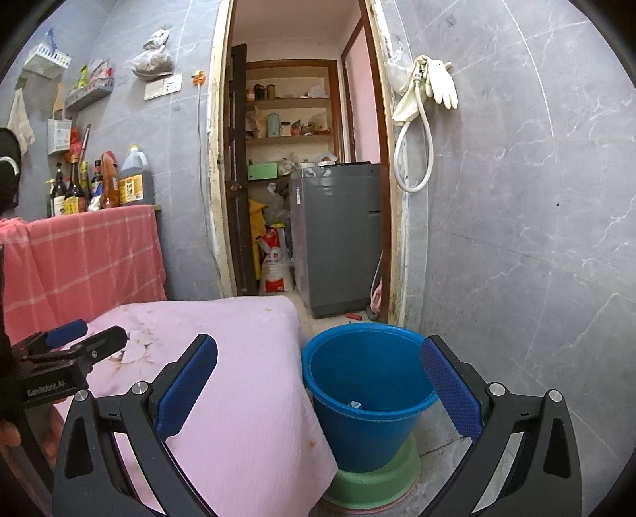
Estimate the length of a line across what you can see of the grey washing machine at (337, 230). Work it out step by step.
Actual span: about 82.9 cm
Edges: (333, 165), (343, 312)
Apparent span = sqrt((343 - 333)^2 + (312 - 165)^2) = 147 px
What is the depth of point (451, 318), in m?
0.816
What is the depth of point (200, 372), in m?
0.084
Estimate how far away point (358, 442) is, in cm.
32.6
